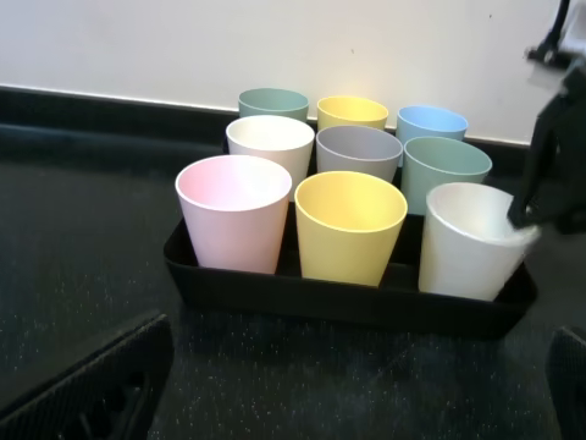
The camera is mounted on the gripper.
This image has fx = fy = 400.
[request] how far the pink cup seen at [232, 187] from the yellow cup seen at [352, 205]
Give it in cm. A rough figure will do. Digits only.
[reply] 9
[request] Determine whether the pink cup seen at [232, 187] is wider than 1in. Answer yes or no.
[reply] Yes.
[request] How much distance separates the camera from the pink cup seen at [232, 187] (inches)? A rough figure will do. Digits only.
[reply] 12
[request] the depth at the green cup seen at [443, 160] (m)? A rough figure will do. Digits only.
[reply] 0.40
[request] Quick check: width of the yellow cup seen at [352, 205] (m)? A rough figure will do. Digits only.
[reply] 0.07
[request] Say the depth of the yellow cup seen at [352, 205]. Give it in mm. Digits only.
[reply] 308
